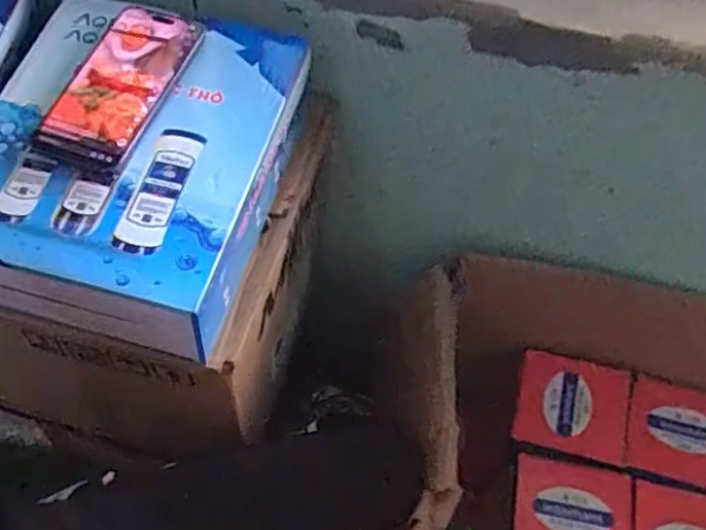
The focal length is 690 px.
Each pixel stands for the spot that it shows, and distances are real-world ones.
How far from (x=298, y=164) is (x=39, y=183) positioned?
0.23m

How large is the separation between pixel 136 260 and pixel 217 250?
5.6cm

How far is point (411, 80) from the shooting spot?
61.7 cm

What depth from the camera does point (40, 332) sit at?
0.53 m

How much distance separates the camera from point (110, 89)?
529 millimetres

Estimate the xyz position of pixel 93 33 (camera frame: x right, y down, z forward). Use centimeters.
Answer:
(-22.0, -19.3, 57.9)

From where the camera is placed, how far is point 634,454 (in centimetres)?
80.6

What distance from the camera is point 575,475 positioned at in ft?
2.56

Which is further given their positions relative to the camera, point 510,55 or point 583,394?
point 583,394

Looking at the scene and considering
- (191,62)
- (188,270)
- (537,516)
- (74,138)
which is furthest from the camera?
(537,516)

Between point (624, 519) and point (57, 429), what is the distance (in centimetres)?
62.4

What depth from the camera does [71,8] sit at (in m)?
0.60

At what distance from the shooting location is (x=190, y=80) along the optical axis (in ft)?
1.78

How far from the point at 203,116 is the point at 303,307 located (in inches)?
9.59

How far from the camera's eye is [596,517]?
75.8 centimetres

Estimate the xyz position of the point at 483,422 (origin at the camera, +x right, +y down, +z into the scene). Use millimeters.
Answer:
(174, 219, 967)

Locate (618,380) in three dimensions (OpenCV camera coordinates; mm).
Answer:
(308, 141, 864)

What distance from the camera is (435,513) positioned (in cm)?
62.5

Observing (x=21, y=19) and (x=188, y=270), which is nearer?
(x=188, y=270)

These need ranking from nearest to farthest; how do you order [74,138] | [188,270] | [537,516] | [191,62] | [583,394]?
1. [188,270]
2. [74,138]
3. [191,62]
4. [537,516]
5. [583,394]

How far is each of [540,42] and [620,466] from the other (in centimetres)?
47.6

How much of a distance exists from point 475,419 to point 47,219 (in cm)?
67.7

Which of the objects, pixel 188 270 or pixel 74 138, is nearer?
pixel 188 270
